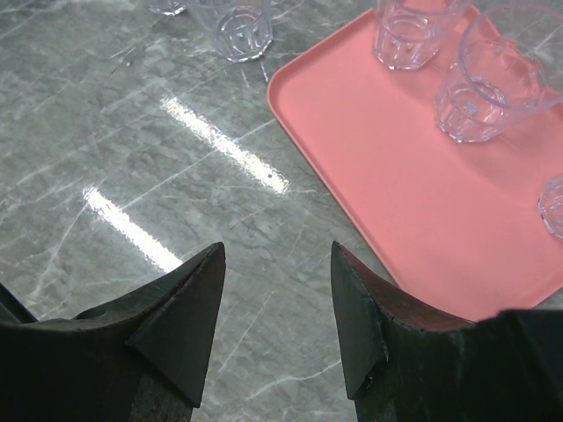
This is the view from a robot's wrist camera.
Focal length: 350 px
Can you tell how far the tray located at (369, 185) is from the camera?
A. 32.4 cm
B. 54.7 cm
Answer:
A
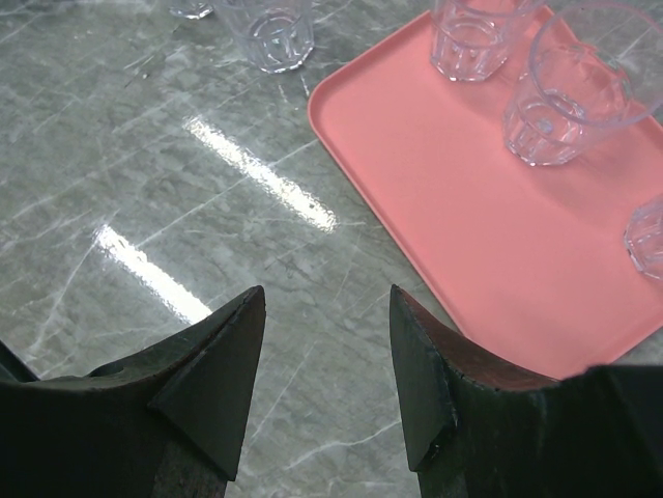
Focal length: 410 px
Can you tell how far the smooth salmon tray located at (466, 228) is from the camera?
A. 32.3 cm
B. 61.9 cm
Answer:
A
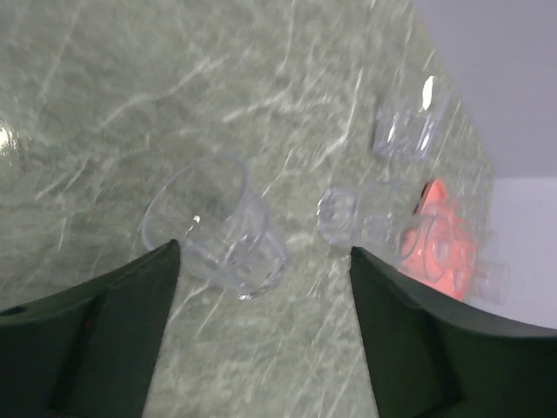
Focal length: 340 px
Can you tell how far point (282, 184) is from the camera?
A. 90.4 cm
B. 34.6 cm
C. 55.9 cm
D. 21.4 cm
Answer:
B
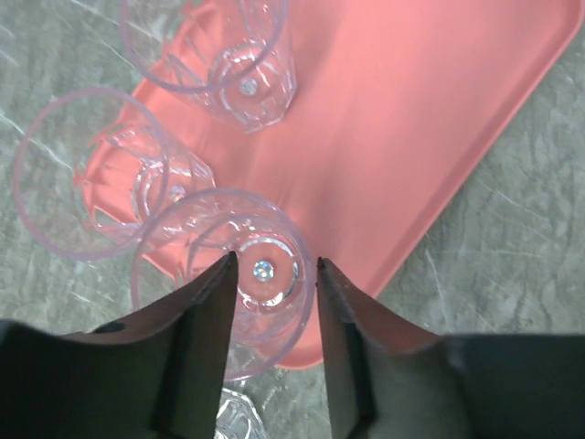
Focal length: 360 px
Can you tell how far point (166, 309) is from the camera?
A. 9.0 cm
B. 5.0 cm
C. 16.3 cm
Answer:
A
